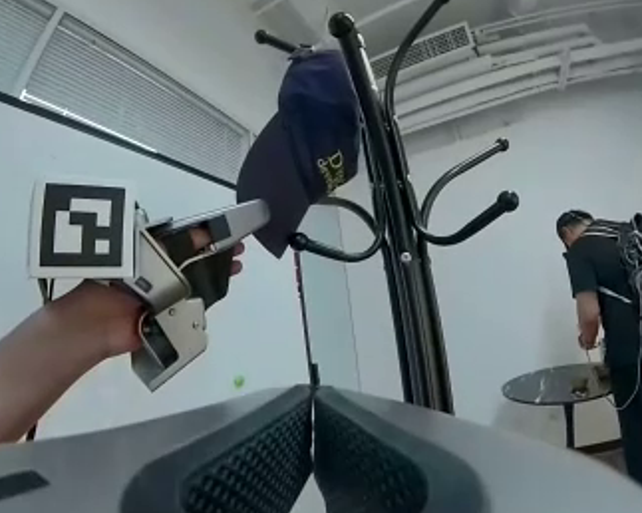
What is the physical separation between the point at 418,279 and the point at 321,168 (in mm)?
158

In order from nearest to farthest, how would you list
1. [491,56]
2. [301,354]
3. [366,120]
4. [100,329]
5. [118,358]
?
[100,329] < [366,120] < [118,358] < [301,354] < [491,56]

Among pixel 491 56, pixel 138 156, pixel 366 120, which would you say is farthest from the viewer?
pixel 491 56

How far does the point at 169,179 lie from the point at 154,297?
606mm

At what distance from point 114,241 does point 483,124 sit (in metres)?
2.740

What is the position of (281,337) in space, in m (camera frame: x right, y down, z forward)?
(-0.122, 0.248, 0.906)

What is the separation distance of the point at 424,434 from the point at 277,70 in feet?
8.269

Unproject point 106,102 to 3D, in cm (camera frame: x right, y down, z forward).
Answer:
(-80.2, -57.3, 90.6)

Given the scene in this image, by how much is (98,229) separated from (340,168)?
229 mm

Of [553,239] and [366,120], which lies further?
[553,239]

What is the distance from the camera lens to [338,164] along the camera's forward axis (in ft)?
1.000

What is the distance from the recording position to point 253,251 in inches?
35.08

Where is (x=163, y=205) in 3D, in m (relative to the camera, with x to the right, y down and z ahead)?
(-0.375, -0.120, 0.665)

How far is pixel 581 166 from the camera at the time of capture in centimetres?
177.8

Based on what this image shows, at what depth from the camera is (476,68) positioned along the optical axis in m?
1.816

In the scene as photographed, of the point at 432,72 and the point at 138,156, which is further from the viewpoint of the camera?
the point at 432,72

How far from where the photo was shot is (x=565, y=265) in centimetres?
176.2

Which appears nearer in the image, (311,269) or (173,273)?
(173,273)

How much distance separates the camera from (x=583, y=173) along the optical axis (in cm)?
176.5

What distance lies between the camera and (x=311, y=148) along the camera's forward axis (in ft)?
0.951

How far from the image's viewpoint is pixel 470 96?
198.9 centimetres

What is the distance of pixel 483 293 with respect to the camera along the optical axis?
200.9 cm

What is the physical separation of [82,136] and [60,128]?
0.049 metres
